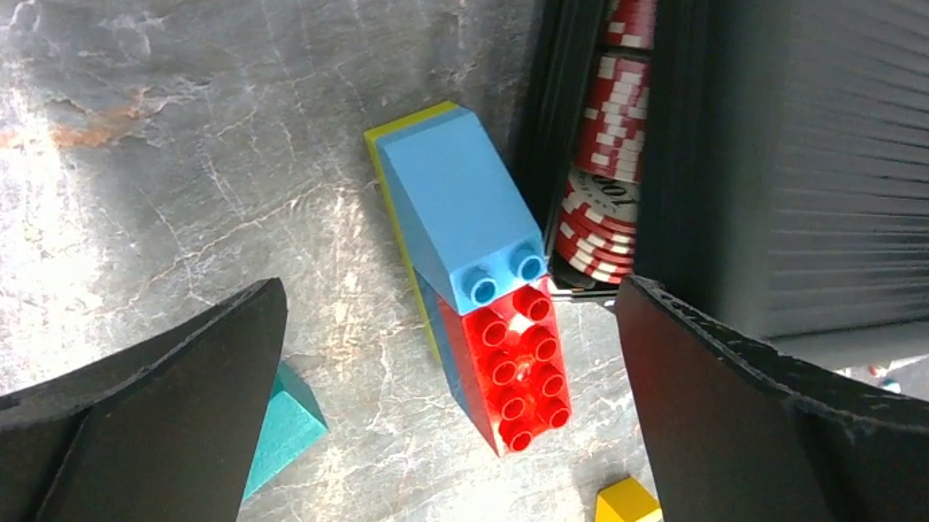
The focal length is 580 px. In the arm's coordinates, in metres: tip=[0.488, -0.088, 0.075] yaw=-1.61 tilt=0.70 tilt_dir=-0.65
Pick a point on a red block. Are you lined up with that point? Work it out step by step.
Red block: at (505, 336)
Where the gripper would land if lowered straight down: (372, 219)
Offset right in the image ≈ 0.025 m
Offset up in the image ≈ -0.027 m
Image right, in the arm's axes = (cos(yaw), sin(yaw)) = (cos(-1.61), sin(-1.61)) = (-0.039, -0.999)
Image up, in the arm's axes = (-sin(yaw), cos(yaw)) = (0.999, -0.039)
Move = offset right × image right + offset up × image up = 0.025 × (-0.039, -0.999) + (-0.027) × (0.999, -0.039) = (-0.028, -0.024) m
Target = tip + move = (0.488, -0.088) + (-0.028, -0.024) = (0.460, -0.112) m
Distance to move = √((-0.028)² + (-0.024)²) = 0.037 m
Lined up (within 0.02 m)? 0.037 ≥ 0.02, so no
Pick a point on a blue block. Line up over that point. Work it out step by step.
Blue block: at (470, 231)
Where the gripper would land if lowered straight down: (372, 219)
Offset right in the image ≈ 0.016 m
Offset up in the image ≈ 0.007 m, ignoring height (the point only appears below the landing spot because of the viewpoint)
Image right, in the arm's axes = (cos(yaw), sin(yaw)) = (cos(-1.61), sin(-1.61)) = (-0.039, -0.999)
Image up, in the arm's axes = (-sin(yaw), cos(yaw)) = (0.999, -0.039)
Move = offset right × image right + offset up × image up = 0.016 × (-0.039, -0.999) + 0.007 × (0.999, -0.039) = (0.006, -0.016) m
Target = tip + move = (0.488, -0.088) + (0.006, -0.016) = (0.494, -0.104) m
Distance to move = √(0.006² + (-0.016)²) = 0.017 m
Lined up before the move (within 0.02 m)? 0.017 < 0.02, so yes
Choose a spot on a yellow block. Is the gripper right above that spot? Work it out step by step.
Yellow block: at (627, 510)
Where the gripper would land if lowered straight down: (372, 219)
Offset right in the image ≈ 0.131 m
Offset up in the image ≈ -0.182 m
Image right, in the arm's axes = (cos(yaw), sin(yaw)) = (cos(-1.61), sin(-1.61)) = (-0.039, -0.999)
Image up, in the arm's axes = (-sin(yaw), cos(yaw)) = (0.999, -0.039)
Move = offset right × image right + offset up × image up = 0.131 × (-0.039, -0.999) + (-0.182) × (0.999, -0.039) = (-0.187, -0.124) m
Target = tip + move = (0.488, -0.088) + (-0.187, -0.124) = (0.301, -0.212) m
Distance to move = √((-0.187)² + (-0.124)²) = 0.224 m
Lined up (within 0.02 m)? 0.224 ≥ 0.02, so no
